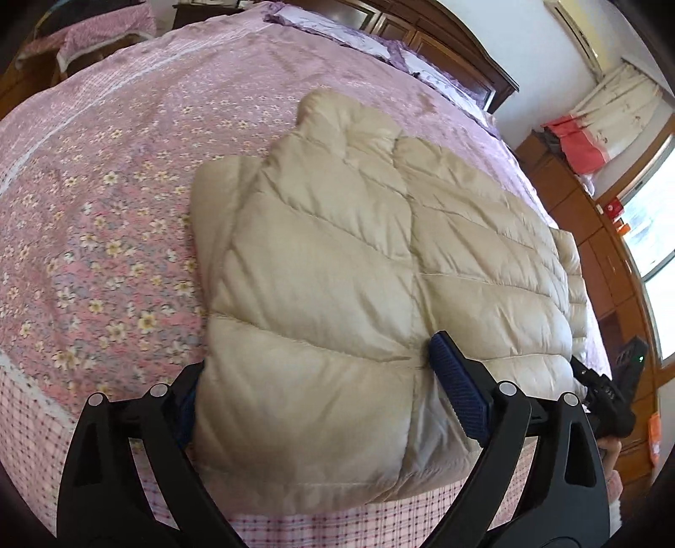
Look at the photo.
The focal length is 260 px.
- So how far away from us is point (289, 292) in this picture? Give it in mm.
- That's 99 millimeters.
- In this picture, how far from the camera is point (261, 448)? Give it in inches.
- Its depth is about 2.9 inches.
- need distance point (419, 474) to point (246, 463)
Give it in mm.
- Looks like 76 millimeters.
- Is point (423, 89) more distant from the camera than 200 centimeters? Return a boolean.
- False
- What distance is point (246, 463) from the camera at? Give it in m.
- I'd estimate 0.070 meters.
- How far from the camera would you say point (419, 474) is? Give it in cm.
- 8.5 centimeters or so.
